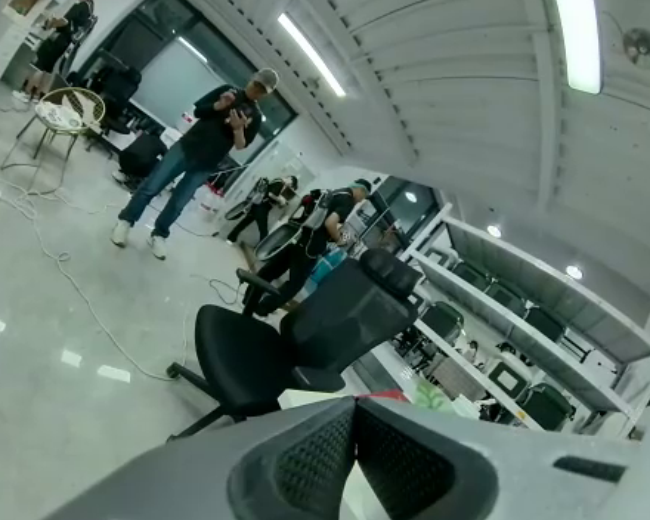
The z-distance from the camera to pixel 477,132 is 181 centimeters.
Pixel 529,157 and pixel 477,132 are 57 centimeters apart.
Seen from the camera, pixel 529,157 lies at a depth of 148 centimeters.
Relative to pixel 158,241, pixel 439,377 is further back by 76 centimeters.
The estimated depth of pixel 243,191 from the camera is 359 centimeters.
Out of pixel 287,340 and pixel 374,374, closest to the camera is pixel 287,340.
